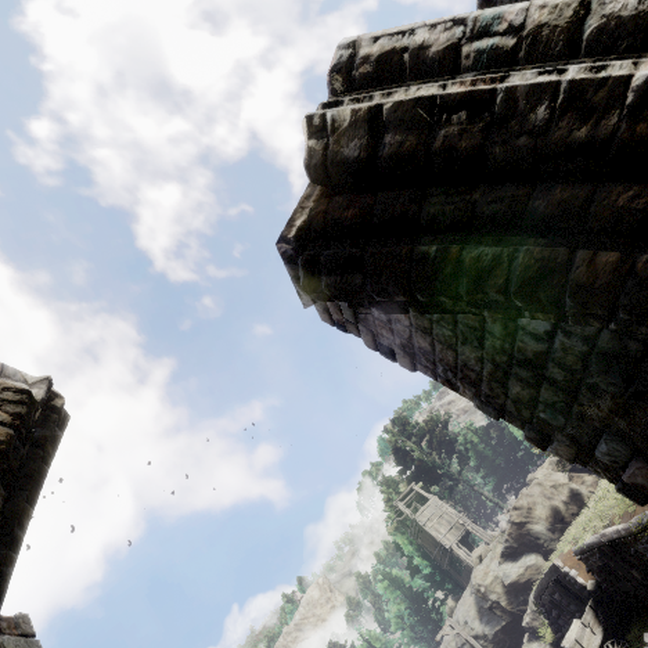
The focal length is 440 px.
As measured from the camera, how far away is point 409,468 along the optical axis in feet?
155

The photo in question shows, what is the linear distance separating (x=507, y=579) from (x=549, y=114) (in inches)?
1299

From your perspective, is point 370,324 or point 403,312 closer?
point 403,312

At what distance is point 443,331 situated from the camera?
6.39 metres

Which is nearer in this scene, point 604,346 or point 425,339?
point 604,346

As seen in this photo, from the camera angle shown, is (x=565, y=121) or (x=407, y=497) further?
(x=407, y=497)

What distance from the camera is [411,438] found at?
158 ft

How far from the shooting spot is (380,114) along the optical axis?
4.84 ft

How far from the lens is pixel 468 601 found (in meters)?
31.9

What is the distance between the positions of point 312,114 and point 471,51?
55 cm

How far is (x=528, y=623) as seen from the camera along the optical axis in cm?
2573

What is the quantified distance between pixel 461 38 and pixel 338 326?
7.48 metres

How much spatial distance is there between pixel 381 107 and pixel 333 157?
8.6 inches

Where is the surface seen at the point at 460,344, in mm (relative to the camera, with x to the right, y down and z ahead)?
(1956, 297, 6302)

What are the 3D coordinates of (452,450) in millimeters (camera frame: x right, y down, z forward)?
(13499, 13328, 45719)

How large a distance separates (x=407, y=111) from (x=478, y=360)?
210 inches

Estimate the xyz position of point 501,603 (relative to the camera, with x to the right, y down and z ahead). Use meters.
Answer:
(11.49, 17.95, 27.55)

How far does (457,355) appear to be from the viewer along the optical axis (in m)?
6.56

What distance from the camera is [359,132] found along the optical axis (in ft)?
5.00

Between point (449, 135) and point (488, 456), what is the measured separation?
54.4 m

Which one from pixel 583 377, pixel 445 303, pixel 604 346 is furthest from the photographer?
pixel 583 377

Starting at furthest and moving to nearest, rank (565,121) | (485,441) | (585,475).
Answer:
(485,441) > (585,475) > (565,121)

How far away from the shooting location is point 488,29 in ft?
4.85
